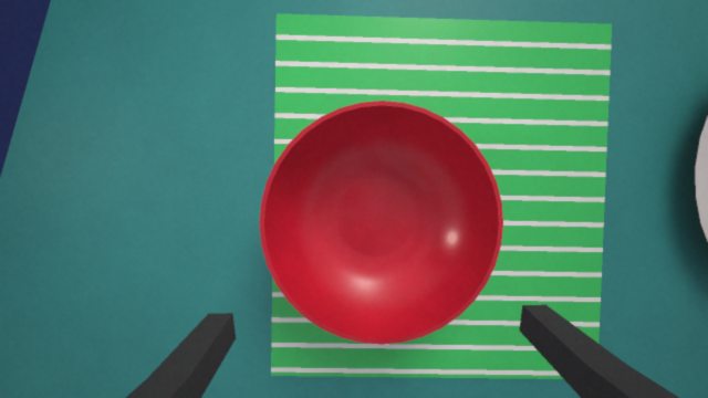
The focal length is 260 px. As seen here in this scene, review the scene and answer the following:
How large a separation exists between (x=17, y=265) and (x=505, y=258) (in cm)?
39.3

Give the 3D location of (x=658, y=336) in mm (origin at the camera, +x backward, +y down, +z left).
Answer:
(-218, 115, -254)

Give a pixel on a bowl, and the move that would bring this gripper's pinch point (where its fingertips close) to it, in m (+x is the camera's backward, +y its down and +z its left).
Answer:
(381, 222), offset (-0.108, -0.028, -0.012)

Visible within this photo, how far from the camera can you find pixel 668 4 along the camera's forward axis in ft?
0.698

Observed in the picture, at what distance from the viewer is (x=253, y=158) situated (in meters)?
0.211

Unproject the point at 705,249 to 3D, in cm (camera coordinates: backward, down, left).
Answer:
(-21.7, 4.2, -29.1)

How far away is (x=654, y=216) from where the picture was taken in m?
0.216

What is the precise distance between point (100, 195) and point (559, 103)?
0.376m

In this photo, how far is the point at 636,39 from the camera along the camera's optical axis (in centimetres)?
21.3

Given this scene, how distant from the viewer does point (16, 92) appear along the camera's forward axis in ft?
1.196

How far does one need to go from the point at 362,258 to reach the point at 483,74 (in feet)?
0.579

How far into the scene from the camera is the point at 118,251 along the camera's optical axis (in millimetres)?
211

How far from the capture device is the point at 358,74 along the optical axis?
209mm

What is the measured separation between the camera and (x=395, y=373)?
215 mm

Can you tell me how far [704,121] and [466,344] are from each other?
0.878ft
